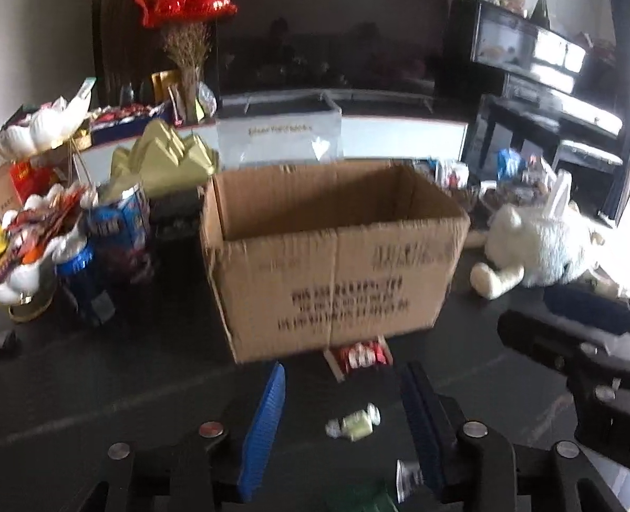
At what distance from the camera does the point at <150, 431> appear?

10.0 in

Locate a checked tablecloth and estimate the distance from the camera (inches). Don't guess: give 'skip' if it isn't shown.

skip

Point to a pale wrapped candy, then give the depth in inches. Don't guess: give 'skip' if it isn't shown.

<353, 422>, 10.3 in

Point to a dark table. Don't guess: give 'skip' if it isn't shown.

<84, 403>

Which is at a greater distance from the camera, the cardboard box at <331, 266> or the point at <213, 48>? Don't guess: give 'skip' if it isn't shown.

The point at <213, 48>

